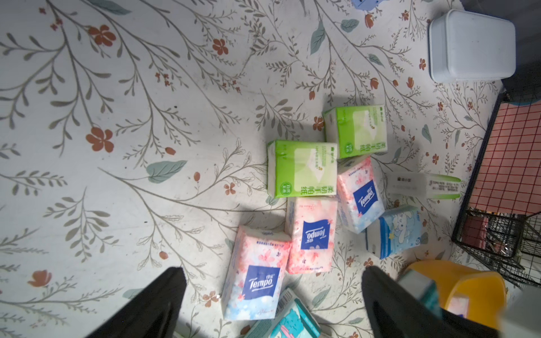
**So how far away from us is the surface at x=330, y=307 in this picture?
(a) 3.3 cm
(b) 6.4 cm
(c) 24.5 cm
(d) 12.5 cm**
c

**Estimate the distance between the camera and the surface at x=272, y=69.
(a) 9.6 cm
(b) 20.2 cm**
b

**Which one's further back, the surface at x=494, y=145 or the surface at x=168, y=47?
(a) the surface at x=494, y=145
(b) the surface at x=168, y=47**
a

